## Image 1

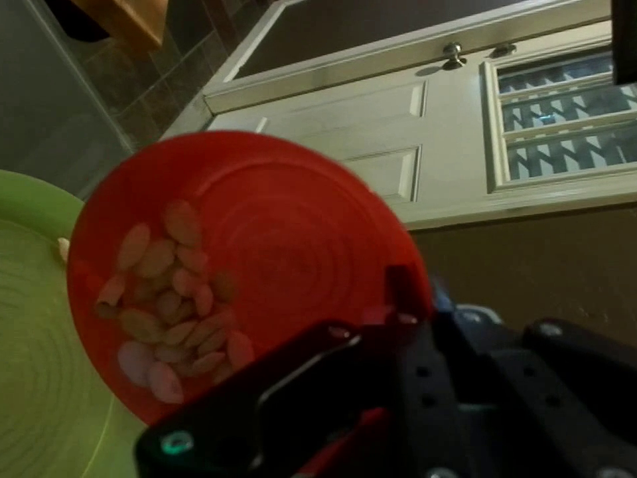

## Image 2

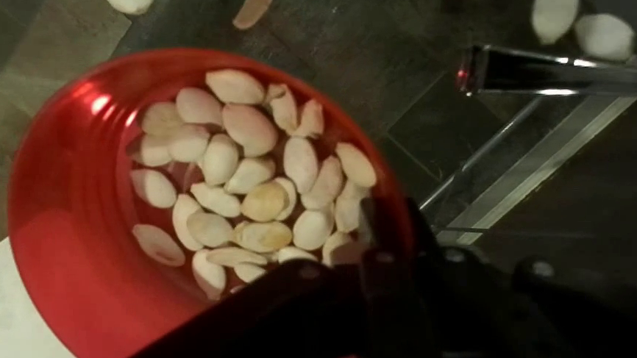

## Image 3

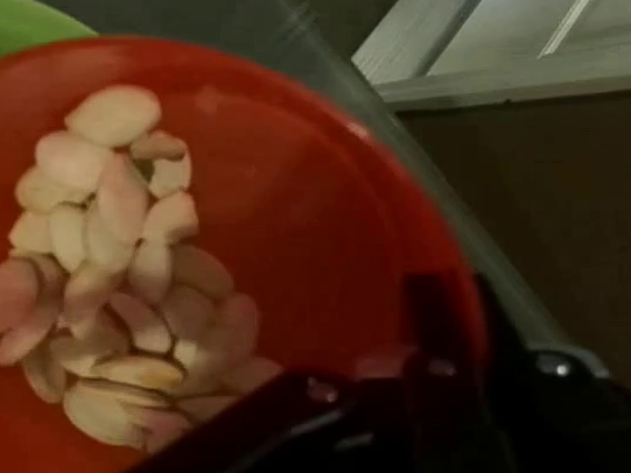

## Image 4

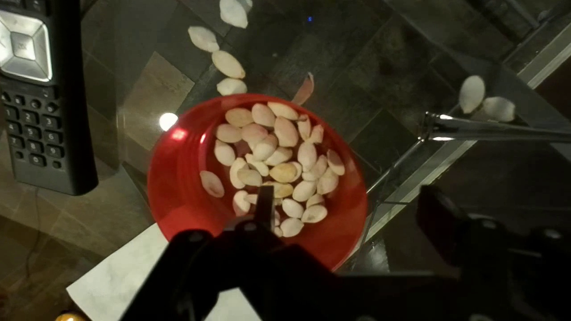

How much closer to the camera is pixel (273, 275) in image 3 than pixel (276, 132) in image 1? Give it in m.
1.337
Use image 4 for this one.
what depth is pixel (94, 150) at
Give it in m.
0.240
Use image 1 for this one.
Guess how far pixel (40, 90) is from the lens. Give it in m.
0.262
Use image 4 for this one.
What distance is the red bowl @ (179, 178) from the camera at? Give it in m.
0.201
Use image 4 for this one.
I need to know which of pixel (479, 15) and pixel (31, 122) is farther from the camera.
pixel (31, 122)
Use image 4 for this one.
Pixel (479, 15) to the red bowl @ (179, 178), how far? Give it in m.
0.190
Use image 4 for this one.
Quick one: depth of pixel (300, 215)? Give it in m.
0.226
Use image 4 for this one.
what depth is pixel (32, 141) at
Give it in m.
0.206
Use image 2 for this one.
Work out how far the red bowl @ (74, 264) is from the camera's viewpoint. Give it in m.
0.179
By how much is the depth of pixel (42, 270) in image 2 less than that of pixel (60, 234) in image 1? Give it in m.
0.077
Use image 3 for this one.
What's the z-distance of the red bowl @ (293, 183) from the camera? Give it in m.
0.177
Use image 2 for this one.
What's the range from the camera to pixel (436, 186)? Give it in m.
0.208
